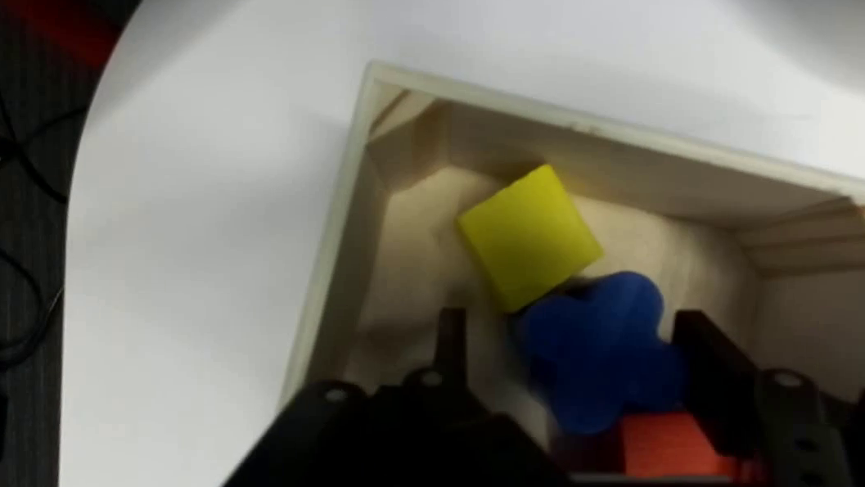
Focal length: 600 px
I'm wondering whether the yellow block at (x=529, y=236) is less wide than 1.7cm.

No.

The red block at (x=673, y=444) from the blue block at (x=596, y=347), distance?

3.2cm.

